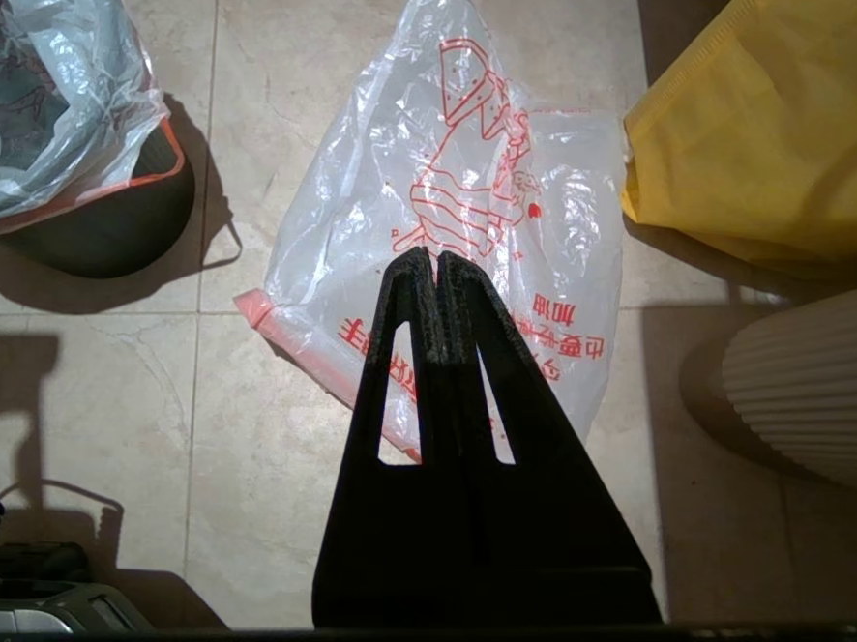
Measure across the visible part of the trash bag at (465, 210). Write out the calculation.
Actual span ≈ 32.5 cm
Endpoints: (325, 135), (617, 292)
Span in the image = sqrt((617 - 325)^2 + (292 - 135)^2) = 332 px
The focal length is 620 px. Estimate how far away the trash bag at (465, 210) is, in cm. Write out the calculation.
Depth = focal length * actual span / span in the image = 620 * 32.5 / 332 = 60.7 cm
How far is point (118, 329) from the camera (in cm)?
67.7
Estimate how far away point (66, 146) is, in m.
0.447
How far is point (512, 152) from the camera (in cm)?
59.8
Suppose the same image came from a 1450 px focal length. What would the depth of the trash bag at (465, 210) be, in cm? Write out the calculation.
Depth = focal length * actual span / span in the image = 1450 * 32.5 / 332 = 141.9 cm
